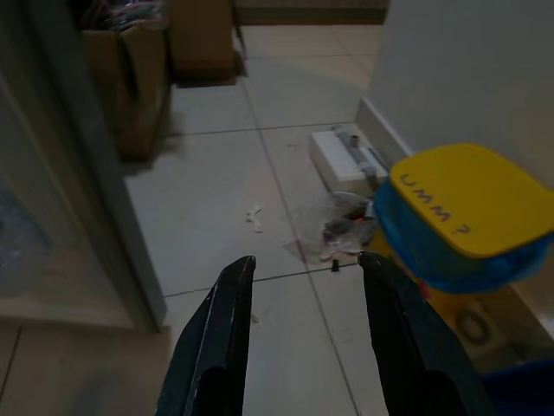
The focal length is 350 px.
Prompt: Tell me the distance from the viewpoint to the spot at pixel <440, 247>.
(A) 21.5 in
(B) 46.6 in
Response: A

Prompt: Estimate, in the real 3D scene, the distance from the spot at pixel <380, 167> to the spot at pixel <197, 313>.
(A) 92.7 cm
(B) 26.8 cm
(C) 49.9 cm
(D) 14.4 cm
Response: A

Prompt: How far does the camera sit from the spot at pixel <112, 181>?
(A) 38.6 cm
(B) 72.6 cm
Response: A

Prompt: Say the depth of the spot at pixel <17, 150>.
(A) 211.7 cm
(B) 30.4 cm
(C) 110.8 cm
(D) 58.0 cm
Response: B

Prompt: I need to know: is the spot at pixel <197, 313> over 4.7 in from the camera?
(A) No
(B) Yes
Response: A

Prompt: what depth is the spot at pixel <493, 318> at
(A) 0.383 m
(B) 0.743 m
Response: B

